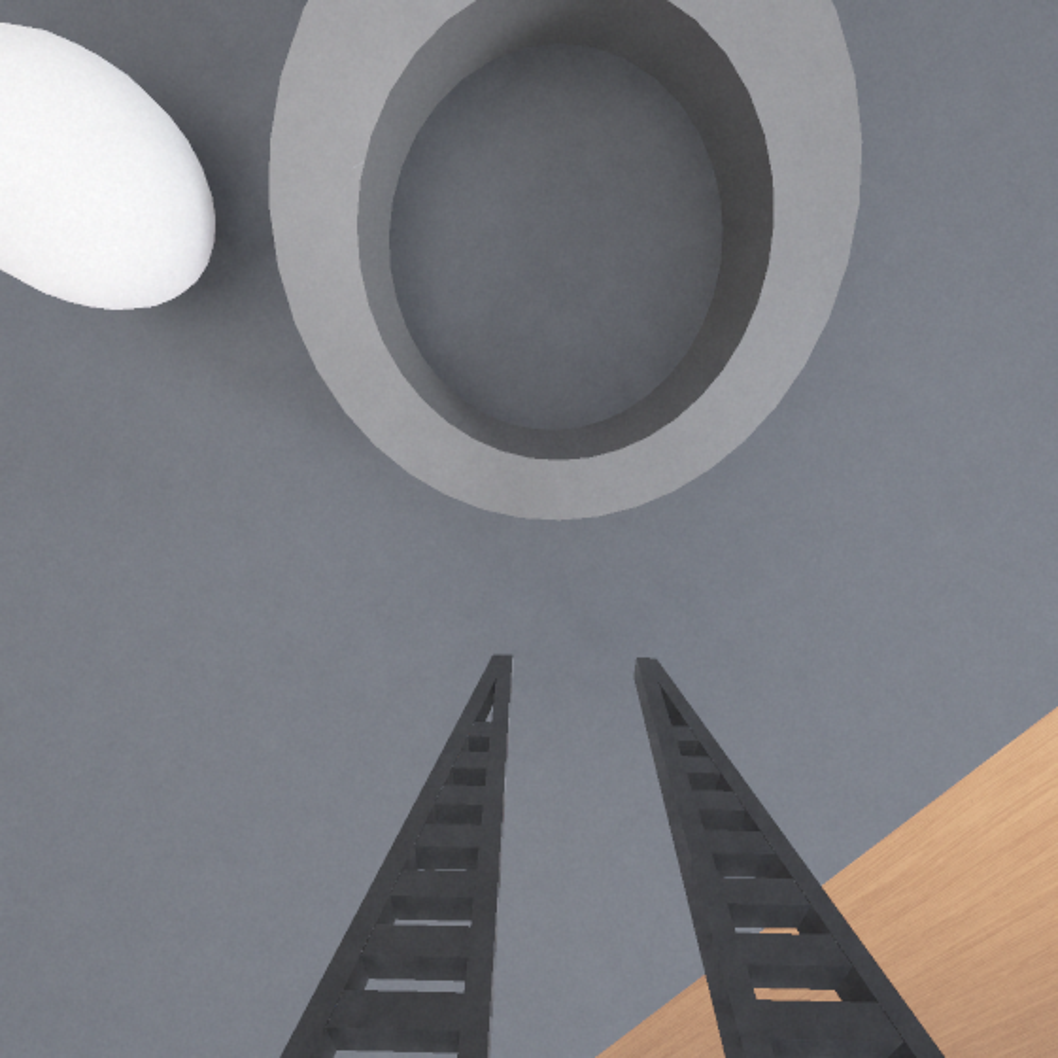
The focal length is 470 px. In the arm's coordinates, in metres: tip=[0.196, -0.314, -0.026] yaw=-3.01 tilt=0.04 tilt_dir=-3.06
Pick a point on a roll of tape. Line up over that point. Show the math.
Roll of tape: pixel (769, 189)
Where the gripper would land: (557, 556)
Error right in the picture ~ 0.032 m
Error up in the picture ~ 0.090 m
Picture right, in the arm's axes = (cos(yaw), sin(yaw)) = (cos(-3.01), sin(-3.01)) = (-0.991, -0.131)
Picture up, in the arm's axes = (-sin(yaw), cos(yaw)) = (0.131, -0.991)
Move = error right * picture right + error up * picture up = 0.032 * (-0.991, -0.131) + 0.090 * (0.131, -0.991) = (-0.020, -0.093) m
Goal = tip + move = (0.196, -0.314) + (-0.020, -0.093) = (0.176, -0.407) m
Length of the move = sqrt((-0.020)**2 + (-0.093)**2) = 0.095 m
Lined up already (within 0.02 m)? 0.095 >= 0.02, so no
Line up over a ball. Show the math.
Ball: pixel (95, 180)
Where the gripper would land: (557, 556)
Error right in the picture ~ -0.076 m
Error up in the picture ~ 0.087 m
Picture right, in the arm's axes = (cos(yaw), sin(yaw)) = (cos(-3.01), sin(-3.01)) = (-0.991, -0.131)
Picture up, in the arm's axes = (-sin(yaw), cos(yaw)) = (0.131, -0.991)
Move = error right * picture right + error up * picture up = -0.076 * (-0.991, -0.131) + 0.087 * (0.131, -0.991) = (0.087, -0.076) m
Goal = tip + move = (0.196, -0.314) + (0.087, -0.076) = (0.283, -0.390) m
Length of the move = sqrt(0.087**2 + (-0.076)**2) = 0.116 m
Lined up already (within 0.02 m)? 0.116 >= 0.02, so no
